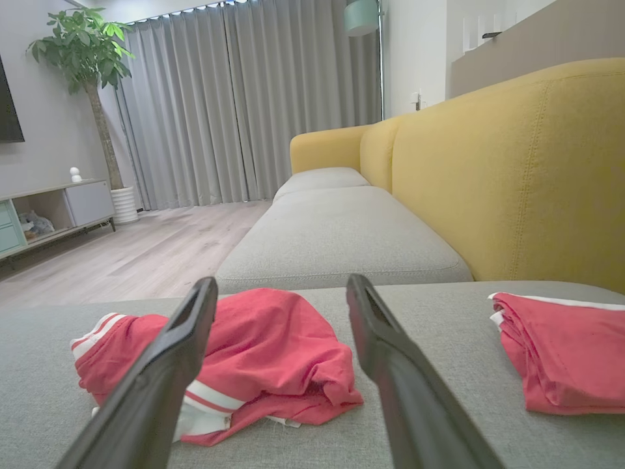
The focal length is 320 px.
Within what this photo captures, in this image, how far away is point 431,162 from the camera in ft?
3.330

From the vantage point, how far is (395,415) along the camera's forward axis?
6.8 centimetres

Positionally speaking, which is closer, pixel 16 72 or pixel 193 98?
pixel 16 72

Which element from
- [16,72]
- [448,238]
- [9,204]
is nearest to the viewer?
[448,238]

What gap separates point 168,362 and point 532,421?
281mm

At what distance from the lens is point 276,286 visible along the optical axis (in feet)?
2.159

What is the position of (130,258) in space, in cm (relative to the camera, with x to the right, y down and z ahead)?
(-120.1, 15.3, 200.1)

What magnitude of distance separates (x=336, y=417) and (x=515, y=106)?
60.8 cm

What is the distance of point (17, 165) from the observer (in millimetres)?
2271

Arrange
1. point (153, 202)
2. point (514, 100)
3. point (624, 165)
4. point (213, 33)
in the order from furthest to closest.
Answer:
1. point (153, 202)
2. point (213, 33)
3. point (514, 100)
4. point (624, 165)

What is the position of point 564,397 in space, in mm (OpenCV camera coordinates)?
(173, 112, 225)

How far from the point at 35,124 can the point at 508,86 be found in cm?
327.8

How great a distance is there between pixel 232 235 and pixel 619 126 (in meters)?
2.102

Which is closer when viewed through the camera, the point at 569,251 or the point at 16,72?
the point at 569,251

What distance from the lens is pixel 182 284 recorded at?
150.9cm

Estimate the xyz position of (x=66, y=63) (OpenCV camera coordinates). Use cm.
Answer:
(-215.5, -151.6, 267.1)

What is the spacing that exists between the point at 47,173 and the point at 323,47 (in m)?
2.882

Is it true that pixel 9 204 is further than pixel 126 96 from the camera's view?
No

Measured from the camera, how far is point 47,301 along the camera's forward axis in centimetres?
142.9

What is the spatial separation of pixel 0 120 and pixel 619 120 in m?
3.183

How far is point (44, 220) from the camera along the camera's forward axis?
2.265 meters

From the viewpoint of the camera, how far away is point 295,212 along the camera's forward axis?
1.101 meters

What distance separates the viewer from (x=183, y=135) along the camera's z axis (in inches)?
144.15
